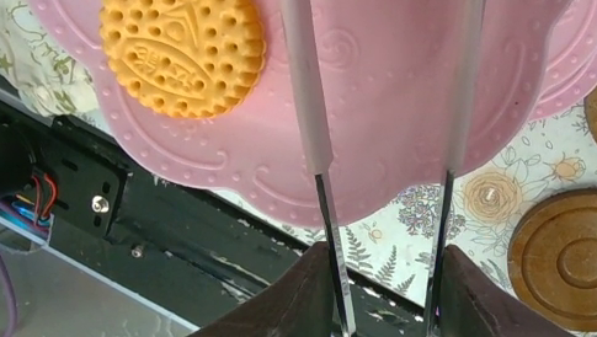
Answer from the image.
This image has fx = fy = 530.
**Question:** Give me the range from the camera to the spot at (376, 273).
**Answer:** 41.1 centimeters

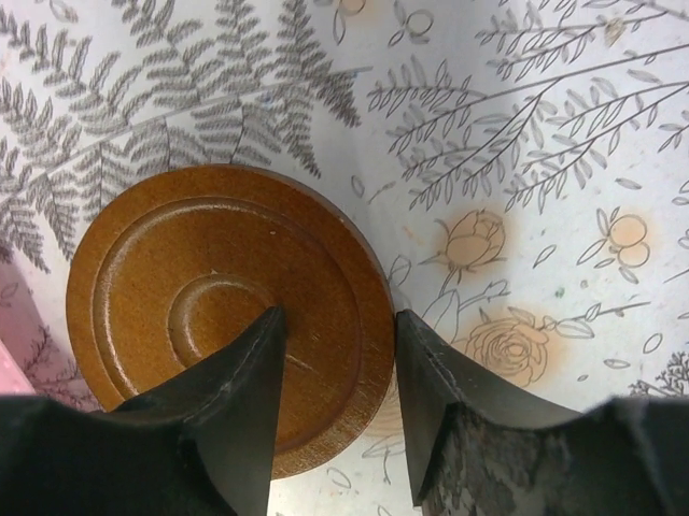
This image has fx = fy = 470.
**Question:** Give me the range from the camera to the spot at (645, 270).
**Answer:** 13.9 centimeters

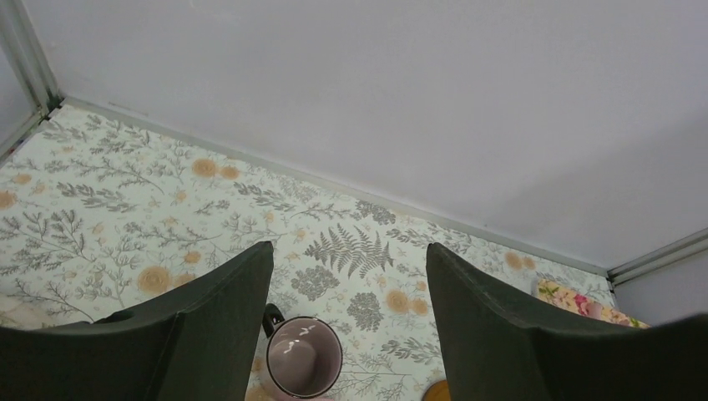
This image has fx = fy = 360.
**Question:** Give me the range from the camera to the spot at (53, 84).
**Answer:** 56.4 centimeters

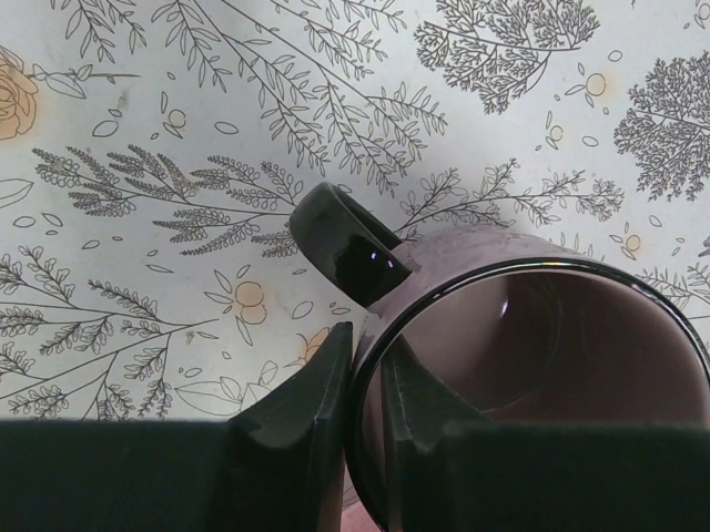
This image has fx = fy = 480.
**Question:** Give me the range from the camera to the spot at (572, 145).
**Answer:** 19.5 centimeters

